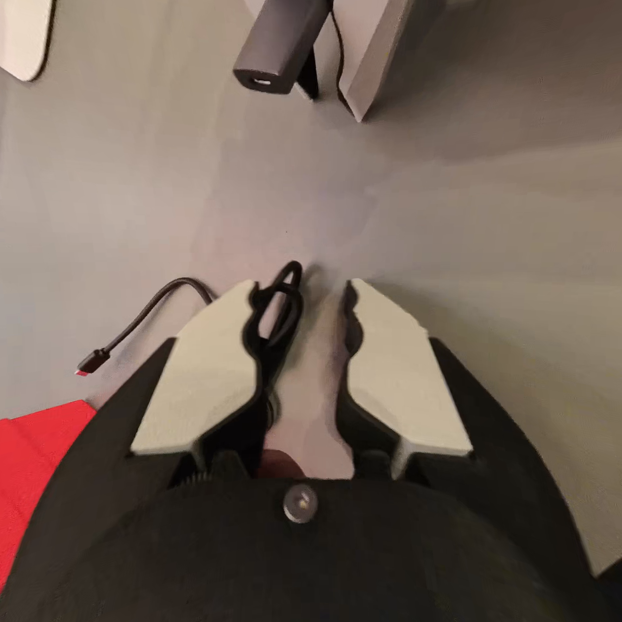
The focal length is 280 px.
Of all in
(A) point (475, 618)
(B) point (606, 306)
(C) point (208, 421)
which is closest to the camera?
(A) point (475, 618)

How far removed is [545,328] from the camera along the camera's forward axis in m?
0.119

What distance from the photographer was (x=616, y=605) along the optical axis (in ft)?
0.508

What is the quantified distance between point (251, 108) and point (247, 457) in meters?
0.209

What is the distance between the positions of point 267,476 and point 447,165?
201 mm

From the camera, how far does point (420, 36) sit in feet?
0.396

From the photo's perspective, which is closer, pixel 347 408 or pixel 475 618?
pixel 475 618

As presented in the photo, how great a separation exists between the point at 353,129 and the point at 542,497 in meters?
0.149

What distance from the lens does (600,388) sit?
115 millimetres

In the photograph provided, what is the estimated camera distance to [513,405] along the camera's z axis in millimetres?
128

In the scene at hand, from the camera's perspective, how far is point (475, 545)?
46 mm

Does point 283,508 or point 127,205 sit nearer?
point 283,508

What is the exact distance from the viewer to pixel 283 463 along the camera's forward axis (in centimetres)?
18.1

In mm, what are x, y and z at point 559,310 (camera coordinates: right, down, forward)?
(99, 0, 117)

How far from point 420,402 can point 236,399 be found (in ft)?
0.151

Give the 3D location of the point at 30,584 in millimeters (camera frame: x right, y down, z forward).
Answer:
(-43, 42, 43)

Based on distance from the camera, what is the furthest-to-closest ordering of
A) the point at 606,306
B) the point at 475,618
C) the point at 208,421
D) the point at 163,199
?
1. the point at 163,199
2. the point at 606,306
3. the point at 208,421
4. the point at 475,618

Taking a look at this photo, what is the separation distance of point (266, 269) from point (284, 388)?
7.3cm

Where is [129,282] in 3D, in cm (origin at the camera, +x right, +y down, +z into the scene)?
(-14.2, -2.2, 21.5)

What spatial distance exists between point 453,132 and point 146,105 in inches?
7.52

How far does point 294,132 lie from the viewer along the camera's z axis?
14.8 centimetres

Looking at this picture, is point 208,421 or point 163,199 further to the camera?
point 163,199

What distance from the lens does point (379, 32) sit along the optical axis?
0.288 ft
